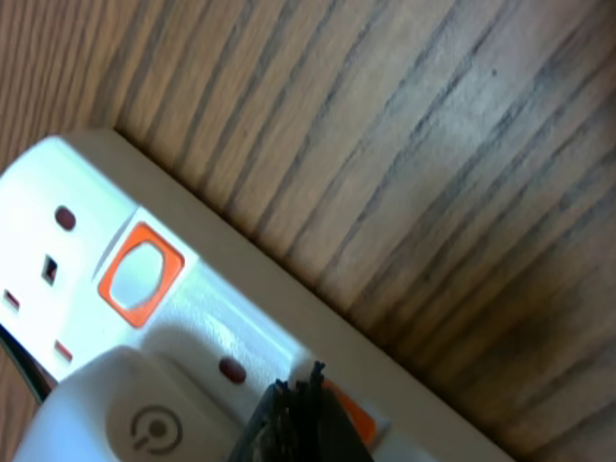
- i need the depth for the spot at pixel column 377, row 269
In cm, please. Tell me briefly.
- Roughly 10.6 centimetres from the viewpoint.
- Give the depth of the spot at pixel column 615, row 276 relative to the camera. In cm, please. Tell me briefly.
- I'd say 8.5 centimetres.
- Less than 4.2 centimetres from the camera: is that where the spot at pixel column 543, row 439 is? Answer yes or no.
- no
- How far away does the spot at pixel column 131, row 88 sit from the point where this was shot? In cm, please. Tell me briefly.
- About 12.3 centimetres from the camera.
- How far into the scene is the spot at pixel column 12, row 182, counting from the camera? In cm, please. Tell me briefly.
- Around 11.9 centimetres.
